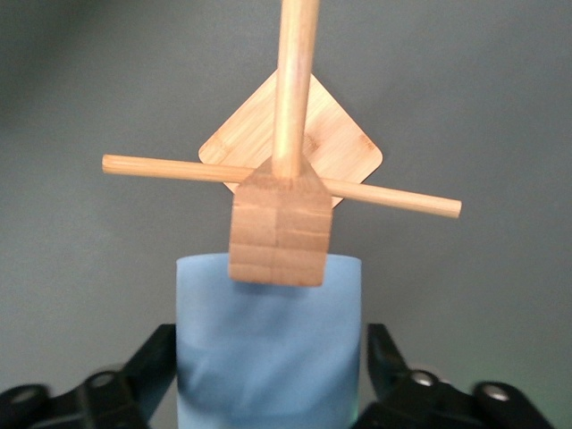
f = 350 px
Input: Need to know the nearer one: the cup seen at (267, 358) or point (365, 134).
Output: The cup seen at (267, 358)
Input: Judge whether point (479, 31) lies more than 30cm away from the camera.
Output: Yes
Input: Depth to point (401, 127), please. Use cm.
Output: 40.8cm
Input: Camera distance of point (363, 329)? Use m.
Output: 0.461m
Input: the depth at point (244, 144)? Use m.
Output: 0.405m
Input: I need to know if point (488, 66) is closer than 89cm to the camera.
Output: Yes
